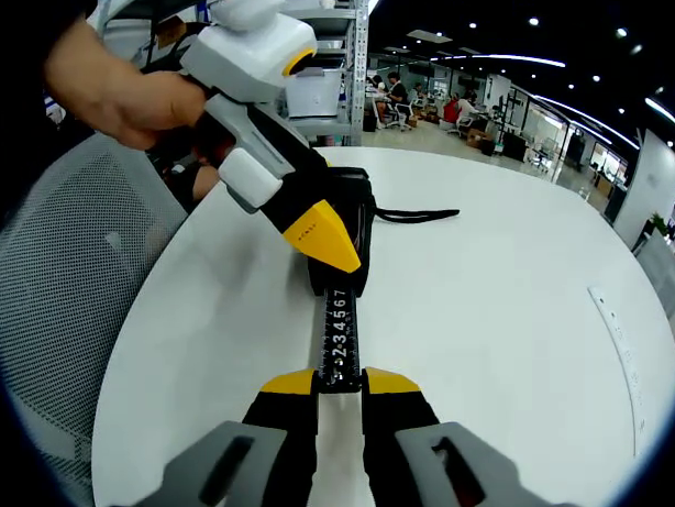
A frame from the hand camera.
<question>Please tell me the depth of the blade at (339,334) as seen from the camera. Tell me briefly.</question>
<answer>Approximately 0.131 meters.</answer>
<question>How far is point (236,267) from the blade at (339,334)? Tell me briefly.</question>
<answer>Just about 0.130 meters.</answer>
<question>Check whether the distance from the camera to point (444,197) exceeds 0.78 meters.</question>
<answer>no</answer>
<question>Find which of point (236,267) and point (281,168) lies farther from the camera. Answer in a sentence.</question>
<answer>Point (236,267) is farther.</answer>
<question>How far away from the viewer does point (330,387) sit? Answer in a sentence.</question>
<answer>Its depth is about 0.105 meters.</answer>
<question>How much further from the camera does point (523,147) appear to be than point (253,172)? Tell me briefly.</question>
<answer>by 3.104 meters</answer>
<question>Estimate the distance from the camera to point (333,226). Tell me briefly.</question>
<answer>Depth: 0.130 meters.</answer>
